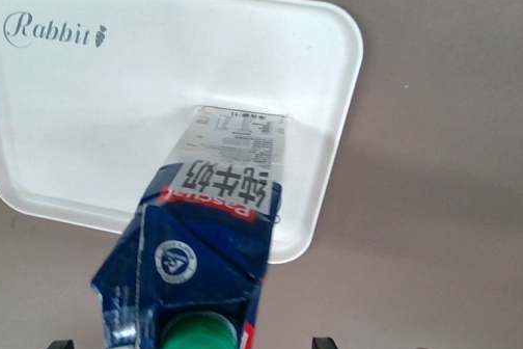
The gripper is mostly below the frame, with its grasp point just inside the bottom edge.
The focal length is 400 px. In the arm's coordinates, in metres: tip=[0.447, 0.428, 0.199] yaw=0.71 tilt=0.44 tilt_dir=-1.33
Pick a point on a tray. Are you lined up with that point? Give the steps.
Tray: pixel (93, 104)
Where the gripper would land: (193, 345)
Offset right in the image ≈ -0.137 m
Offset up in the image ≈ 0.039 m
Image right, in the arm's axes = (cos(yaw), sin(yaw)) = (cos(0.71), sin(0.71)) = (0.758, 0.652)
Image up, in the arm's axes = (-sin(yaw), cos(yaw)) = (-0.652, 0.758)
Move = offset right × image right + offset up × image up = -0.137 × (0.758, 0.652) + 0.039 × (-0.652, 0.758) = (-0.129, -0.060) m
Target = tip + move = (0.447, 0.428) + (-0.129, -0.060) = (0.318, 0.368) m
Distance to move = √((-0.129)² + (-0.060)²) = 0.142 m
Lined up (within 0.02 m)? 0.142 ≥ 0.02, so no
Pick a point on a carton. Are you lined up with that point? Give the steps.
Carton: pixel (208, 249)
Where the gripper would land: (193, 345)
Offset right in the image ≈ 0.001 m
Offset up in the image ≈ 0.032 m
Image right, in the arm's axes = (cos(yaw), sin(yaw)) = (cos(0.71), sin(0.71)) = (0.758, 0.652)
Image up, in the arm's axes = (-sin(yaw), cos(yaw)) = (-0.652, 0.758)
Move = offset right × image right + offset up × image up = 0.001 × (0.758, 0.652) + 0.032 × (-0.652, 0.758) = (-0.020, 0.025) m
Target = tip + move = (0.447, 0.428) + (-0.020, 0.025) = (0.427, 0.453) m
Distance to move = √((-0.020)² + 0.025²) = 0.032 m
Lined up (within 0.02 m)? 0.032 ≥ 0.02, so no
